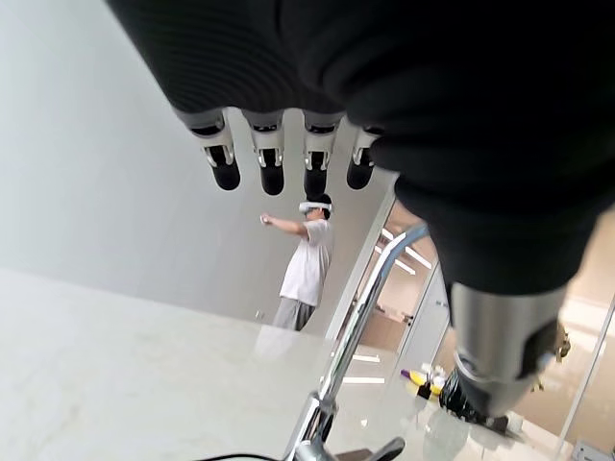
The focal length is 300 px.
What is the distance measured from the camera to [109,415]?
0.388m

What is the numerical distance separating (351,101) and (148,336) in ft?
2.463

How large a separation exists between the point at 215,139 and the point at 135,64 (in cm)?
220.4

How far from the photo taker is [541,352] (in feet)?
0.344

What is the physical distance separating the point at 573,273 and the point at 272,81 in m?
0.083

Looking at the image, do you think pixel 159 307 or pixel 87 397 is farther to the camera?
pixel 159 307

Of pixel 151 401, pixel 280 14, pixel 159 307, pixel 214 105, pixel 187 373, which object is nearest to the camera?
pixel 280 14

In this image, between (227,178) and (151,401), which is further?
(151,401)

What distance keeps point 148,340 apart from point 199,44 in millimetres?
712

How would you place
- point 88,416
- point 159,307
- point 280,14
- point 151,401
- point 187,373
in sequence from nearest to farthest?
point 280,14
point 88,416
point 151,401
point 187,373
point 159,307

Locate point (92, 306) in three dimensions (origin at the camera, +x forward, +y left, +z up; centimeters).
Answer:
(69.6, 50.6, -13.6)

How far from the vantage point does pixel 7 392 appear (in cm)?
34.4

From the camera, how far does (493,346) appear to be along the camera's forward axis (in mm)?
103

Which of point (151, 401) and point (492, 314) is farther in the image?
point (151, 401)

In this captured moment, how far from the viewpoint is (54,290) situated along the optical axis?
0.691 metres

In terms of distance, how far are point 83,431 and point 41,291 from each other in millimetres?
469

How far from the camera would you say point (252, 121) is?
0.503ft

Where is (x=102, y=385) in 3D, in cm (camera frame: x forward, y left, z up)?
(43.8, 30.5, -20.1)

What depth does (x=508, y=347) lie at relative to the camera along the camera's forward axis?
101 mm

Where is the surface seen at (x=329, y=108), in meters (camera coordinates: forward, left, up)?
(0.108, -0.006, 0.050)

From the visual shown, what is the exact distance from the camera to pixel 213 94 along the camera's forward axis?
0.279 feet

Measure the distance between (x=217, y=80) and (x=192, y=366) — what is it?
656mm

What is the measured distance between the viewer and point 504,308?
0.232ft
